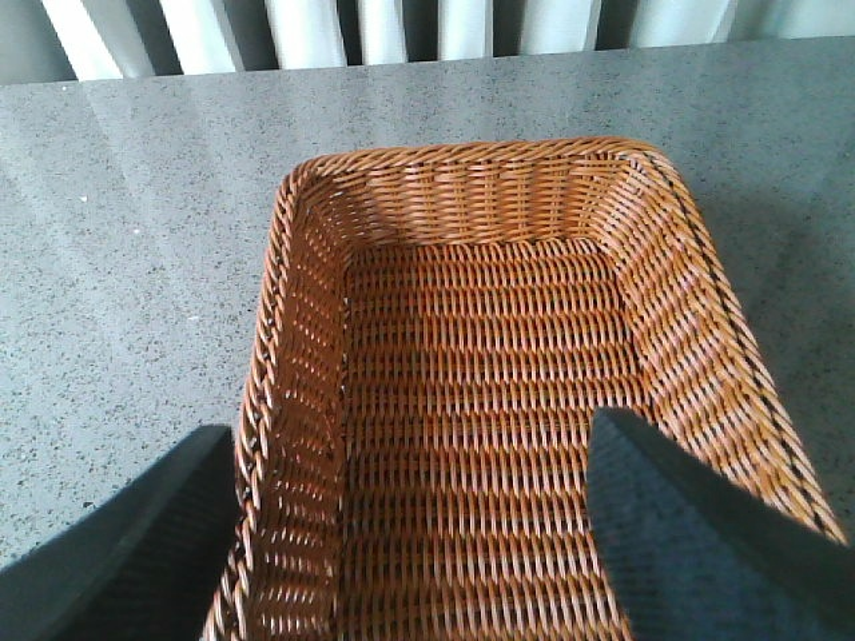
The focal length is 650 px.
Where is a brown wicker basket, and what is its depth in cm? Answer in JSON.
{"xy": [301, 269], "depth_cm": 38.0}
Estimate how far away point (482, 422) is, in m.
0.358
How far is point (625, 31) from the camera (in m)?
0.615
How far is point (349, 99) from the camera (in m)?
0.577
